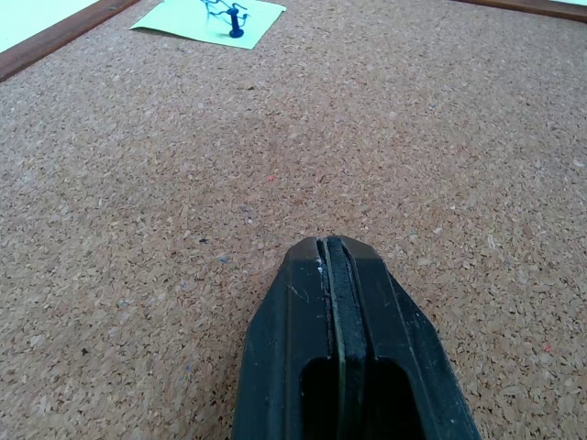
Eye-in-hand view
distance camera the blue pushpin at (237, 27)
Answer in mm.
197mm.
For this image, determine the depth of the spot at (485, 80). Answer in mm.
173mm.
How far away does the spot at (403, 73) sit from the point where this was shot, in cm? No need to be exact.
18cm.
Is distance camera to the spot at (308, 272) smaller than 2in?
No.
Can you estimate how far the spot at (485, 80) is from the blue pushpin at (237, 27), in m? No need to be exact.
0.13m.
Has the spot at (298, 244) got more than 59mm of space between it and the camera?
Yes.
